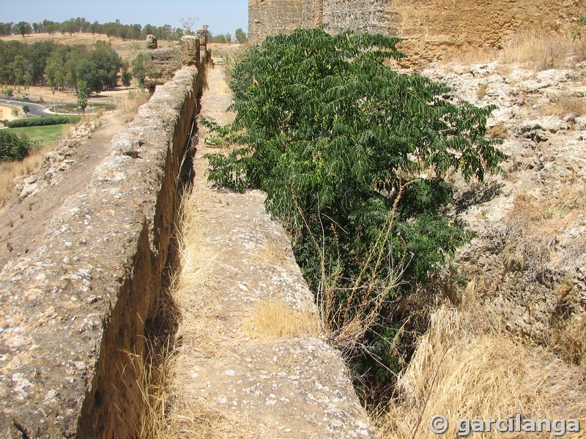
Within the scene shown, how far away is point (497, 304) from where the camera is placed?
443 centimetres

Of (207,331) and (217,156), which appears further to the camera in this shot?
(217,156)

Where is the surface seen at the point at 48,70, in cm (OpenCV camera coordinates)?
(-4238, -2586, 7806)

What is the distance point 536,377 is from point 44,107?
7831 centimetres

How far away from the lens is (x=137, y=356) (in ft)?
7.18

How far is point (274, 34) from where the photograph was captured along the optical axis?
16609mm

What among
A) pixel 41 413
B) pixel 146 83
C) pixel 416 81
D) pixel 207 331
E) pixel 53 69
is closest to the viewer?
pixel 41 413

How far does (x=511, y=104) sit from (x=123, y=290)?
603cm

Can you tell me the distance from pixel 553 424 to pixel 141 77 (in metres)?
31.7

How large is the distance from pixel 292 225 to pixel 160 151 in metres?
1.52

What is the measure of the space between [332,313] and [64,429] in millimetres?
2485

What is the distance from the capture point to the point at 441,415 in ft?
8.87

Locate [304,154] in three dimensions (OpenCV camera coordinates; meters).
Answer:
(0.12, -0.72, 4.92)

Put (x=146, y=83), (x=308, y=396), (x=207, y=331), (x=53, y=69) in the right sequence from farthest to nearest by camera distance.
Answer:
(x=53, y=69)
(x=146, y=83)
(x=207, y=331)
(x=308, y=396)

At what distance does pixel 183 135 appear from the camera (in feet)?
22.6

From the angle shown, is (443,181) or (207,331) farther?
(443,181)

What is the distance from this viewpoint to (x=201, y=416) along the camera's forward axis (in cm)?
226

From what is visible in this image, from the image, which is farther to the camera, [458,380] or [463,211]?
[463,211]

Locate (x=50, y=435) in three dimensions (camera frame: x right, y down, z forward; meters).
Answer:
(-0.75, 0.67, 1.39)

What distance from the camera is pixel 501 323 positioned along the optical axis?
421 cm

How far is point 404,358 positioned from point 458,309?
0.71 m

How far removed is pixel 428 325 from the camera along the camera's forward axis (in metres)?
4.31

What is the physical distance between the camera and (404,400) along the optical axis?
3256 millimetres
